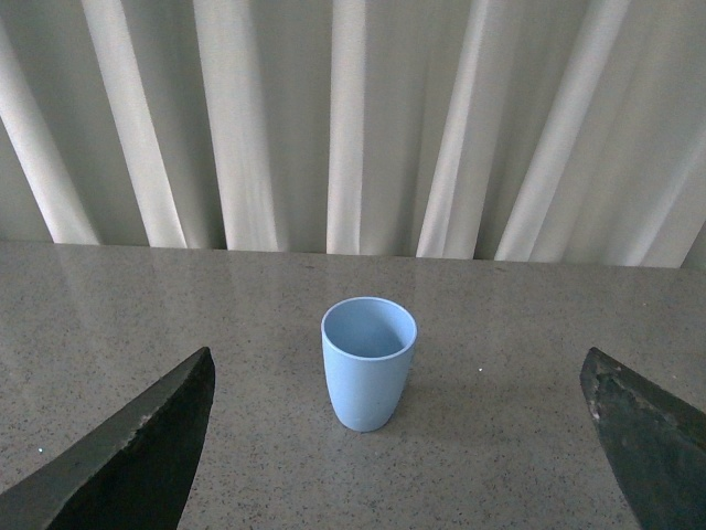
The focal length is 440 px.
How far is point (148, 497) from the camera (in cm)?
7.3
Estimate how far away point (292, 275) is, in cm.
62.3
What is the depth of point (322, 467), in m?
0.365
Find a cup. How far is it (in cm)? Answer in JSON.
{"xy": [370, 362], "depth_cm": 32.8}
